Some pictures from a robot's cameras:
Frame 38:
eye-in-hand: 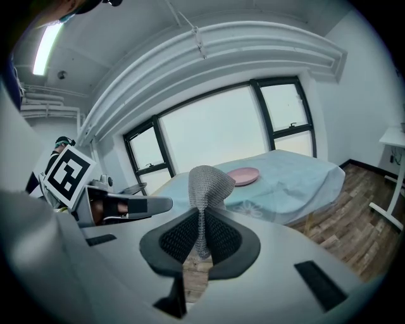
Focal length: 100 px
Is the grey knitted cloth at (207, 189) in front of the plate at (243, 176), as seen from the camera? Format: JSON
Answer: {"value": true}
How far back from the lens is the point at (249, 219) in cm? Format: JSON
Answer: {"value_cm": 6}
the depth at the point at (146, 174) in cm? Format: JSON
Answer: {"value_cm": 186}
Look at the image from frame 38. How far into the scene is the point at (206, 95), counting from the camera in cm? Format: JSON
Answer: {"value_cm": 129}
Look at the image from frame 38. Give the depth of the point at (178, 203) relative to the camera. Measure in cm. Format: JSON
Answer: {"value_cm": 55}
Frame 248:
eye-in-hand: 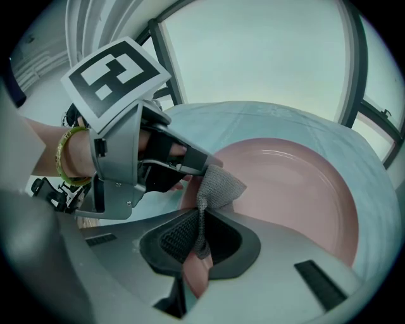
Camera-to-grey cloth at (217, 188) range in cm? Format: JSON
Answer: {"value_cm": 11}
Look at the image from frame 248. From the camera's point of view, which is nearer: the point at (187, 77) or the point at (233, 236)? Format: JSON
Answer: {"value": "point at (233, 236)"}
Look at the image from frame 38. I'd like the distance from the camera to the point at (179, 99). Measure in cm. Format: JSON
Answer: {"value_cm": 125}
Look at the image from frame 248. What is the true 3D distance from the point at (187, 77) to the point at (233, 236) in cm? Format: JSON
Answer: {"value_cm": 124}
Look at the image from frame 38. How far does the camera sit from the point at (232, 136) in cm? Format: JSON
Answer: {"value_cm": 138}
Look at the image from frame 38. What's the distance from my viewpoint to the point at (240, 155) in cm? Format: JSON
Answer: {"value_cm": 142}
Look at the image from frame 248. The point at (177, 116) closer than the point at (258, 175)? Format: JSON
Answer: {"value": false}
